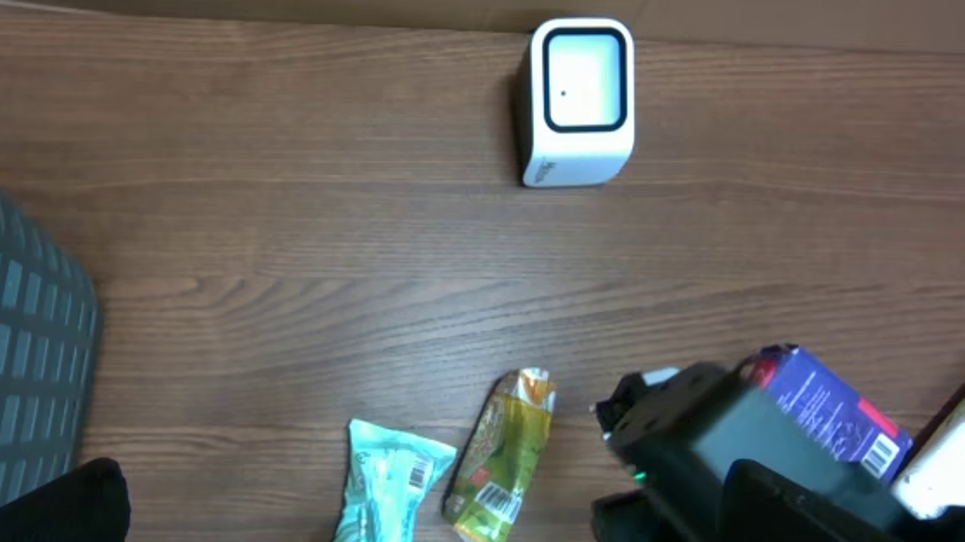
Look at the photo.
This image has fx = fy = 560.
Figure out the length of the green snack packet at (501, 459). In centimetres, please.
I make the green snack packet at (501, 459) about 13.6 cm.

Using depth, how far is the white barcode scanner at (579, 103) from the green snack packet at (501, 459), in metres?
Looks like 0.296 m.

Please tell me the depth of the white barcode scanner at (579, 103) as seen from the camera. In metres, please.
Somewhere near 0.467 m.

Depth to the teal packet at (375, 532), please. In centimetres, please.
About 41.4 cm from the camera.

